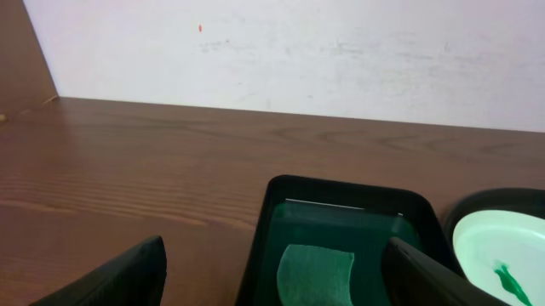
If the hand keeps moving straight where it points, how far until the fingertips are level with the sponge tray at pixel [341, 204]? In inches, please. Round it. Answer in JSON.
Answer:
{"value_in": 9}
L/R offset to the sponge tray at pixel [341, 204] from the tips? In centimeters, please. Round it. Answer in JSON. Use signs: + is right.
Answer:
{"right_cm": 8}
